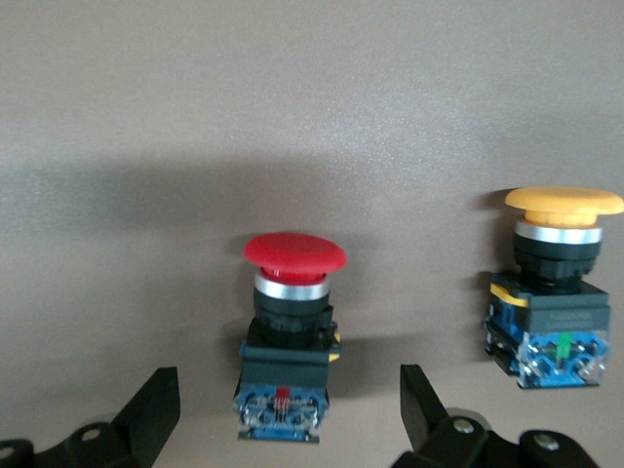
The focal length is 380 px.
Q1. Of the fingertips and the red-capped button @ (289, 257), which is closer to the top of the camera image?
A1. the red-capped button @ (289, 257)

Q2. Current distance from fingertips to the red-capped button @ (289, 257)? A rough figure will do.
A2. about 6 centimetres

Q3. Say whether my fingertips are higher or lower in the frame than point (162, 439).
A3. higher

